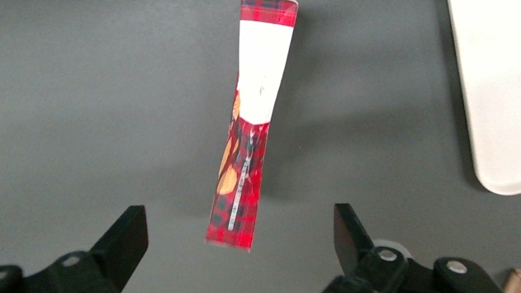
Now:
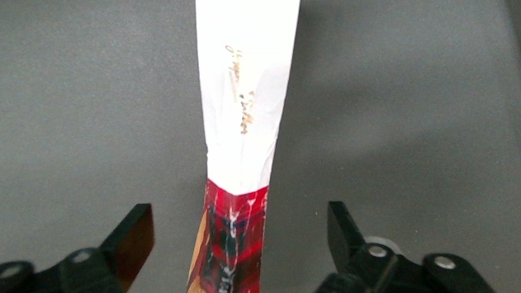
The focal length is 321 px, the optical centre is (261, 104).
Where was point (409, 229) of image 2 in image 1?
[357, 161]
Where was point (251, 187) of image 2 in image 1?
[261, 121]
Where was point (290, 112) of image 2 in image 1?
[287, 81]
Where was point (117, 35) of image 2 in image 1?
[178, 21]
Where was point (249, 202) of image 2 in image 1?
[260, 128]
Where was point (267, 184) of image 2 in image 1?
[269, 121]
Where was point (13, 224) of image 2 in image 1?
[106, 138]
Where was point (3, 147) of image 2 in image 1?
[101, 89]
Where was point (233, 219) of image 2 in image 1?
[251, 135]
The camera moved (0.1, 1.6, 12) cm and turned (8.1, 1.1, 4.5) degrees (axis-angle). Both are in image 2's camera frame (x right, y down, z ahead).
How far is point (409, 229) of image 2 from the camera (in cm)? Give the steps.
Match in image 1: (357, 161)
Lens distortion: small
With the camera's turn undone = (357, 161) rotated by (-8.1, -1.1, -4.5) degrees = (360, 201)
Shift in x = 360 - 409 = -49 px
Pixels from centre = 360 - 261 = 99 px
Depth = (focal length * move right - pixels from centre * move ahead) / shift = (321 * 0.1 - 99 * 12) / (-49) = (32.1 - 1188) / (-49) = -1155.9 / (-49) = 23.6 cm
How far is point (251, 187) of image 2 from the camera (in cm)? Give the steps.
Match in image 1: (261, 121)
Lens distortion: small
With the camera's turn undone = (261, 121) rotated by (-8.1, -1.1, -4.5) degrees = (258, 167)
Shift in y = 167 - 187 = -20 px
Pixels from centre = 167 - 104 = 63 px
Depth = (focal length * move down - pixels from centre * move ahead) / shift = (321 * 1.6 - 63 * 12) / (-20) = (513.6 - 756) / (-20) = -242.4 / (-20) = 12.1 cm
